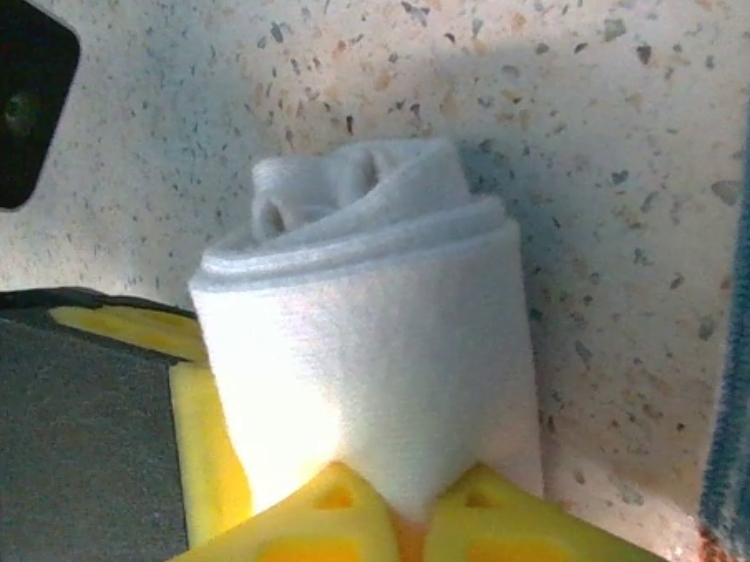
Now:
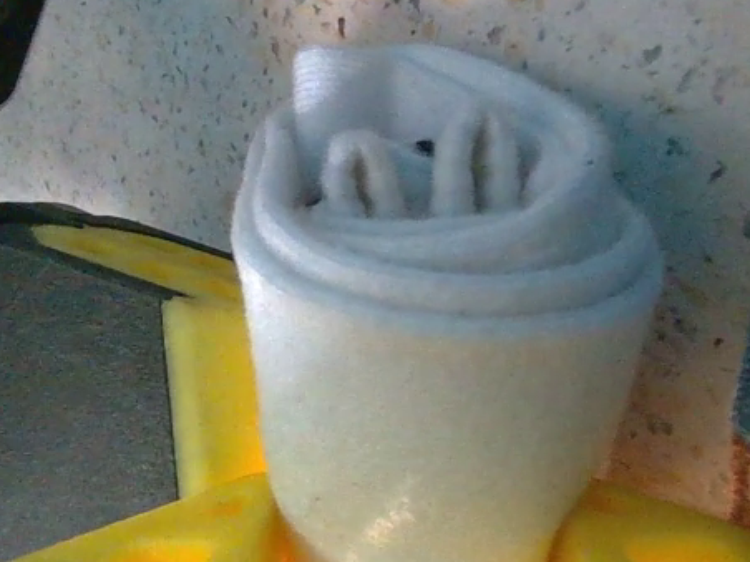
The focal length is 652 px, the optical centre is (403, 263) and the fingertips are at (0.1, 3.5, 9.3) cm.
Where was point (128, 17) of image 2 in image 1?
[152, 93]
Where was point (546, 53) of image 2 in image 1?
[530, 166]
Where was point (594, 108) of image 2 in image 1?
[572, 218]
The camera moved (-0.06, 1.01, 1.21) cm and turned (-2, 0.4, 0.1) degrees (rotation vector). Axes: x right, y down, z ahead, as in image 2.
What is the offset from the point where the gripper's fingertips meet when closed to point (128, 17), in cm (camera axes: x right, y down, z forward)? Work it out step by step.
Match in image 1: (152, 93)
Lens distortion: small
Without the rotation = (152, 93) rotated by (2, -0.4, -0.1) degrees = (144, 68)
Disparity in y = 68 - 17 = 51 px
Pixels from centre = 68 - 263 = -195 px
Depth = (focal length * move down - pixels from centre * move ahead) / disparity = (652 * 1.01 - (-195) * 1.21) / 51 = (658.52 - (-235.95)) / 51 = 894.47 / 51 = 17.5 cm
Right of the camera ≈ -7.5 cm
Down from the camera ≈ -6.7 cm
Offset = (right, down, depth) - fingertips = (-7.5, -6.7, 17.5) - (0.1, 3.5, 9.3) = (-7.6, -10.2, 8.2) cm
Between the fingers? no
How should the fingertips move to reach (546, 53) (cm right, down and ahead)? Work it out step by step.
Match in image 1: (530, 166)
Lens distortion: small
Without the rotation = (530, 166) rotated by (2, -0.4, -0.1) degrees = (526, 143)
Disparity in y = 143 - 53 = 90 px
Pixels from centre = 143 - 263 = -120 px
Depth = (focal length * move down - pixels from centre * move ahead) / disparity = (652 * 1.01 - (-120) * 1.21) / 90 = (658.52 - (-145.2)) / 90 = 803.72 / 90 = 8.9 cm
Right of the camera = (x - centre x) * depth / focal length = (546 - 403) * 8.9 / 652 = 2.0 cm
Down from the camera = (y - centre y) * depth / focal length = (53 - 263) * 8.9 / 652 = -2.9 cm
Offset = (right, down, depth) - fingertips = (2.0, -2.9, 8.9) - (0.1, 3.5, 9.3) = (1.9, -6.4, -0.4) cm
Between the fingers? no
